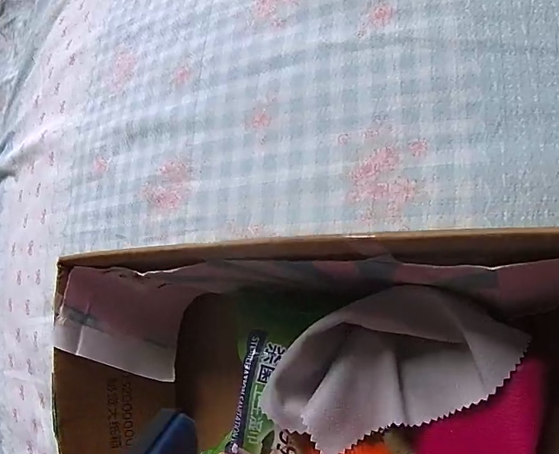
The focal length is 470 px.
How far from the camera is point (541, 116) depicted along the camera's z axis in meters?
0.212

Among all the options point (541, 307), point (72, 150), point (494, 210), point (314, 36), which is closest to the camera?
point (541, 307)

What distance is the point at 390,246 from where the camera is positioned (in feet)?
0.468

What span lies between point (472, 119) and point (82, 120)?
0.371 m

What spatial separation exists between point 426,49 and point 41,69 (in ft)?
1.658

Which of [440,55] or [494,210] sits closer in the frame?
[494,210]

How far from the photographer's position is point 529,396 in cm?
14.9

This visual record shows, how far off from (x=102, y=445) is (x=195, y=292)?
11.0 cm

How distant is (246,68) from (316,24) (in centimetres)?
5.9

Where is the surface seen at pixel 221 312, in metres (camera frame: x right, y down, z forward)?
(-0.037, 0.052, 0.286)

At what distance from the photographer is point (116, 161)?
38.9 cm

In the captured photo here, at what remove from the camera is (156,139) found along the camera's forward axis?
1.193 feet

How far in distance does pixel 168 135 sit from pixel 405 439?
277mm

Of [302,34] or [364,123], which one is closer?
[364,123]

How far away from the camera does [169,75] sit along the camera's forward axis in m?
0.373

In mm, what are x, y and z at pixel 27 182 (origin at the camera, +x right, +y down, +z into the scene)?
(-300, -59, 492)

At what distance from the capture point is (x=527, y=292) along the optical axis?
15.2 cm

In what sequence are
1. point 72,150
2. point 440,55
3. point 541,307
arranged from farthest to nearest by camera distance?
point 72,150
point 440,55
point 541,307

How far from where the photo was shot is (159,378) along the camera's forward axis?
268 mm

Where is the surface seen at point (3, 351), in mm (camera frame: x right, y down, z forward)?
(-337, 130, 472)

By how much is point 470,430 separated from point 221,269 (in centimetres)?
12.3

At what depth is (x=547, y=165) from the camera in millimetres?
206

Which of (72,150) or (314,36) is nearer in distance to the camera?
(314,36)
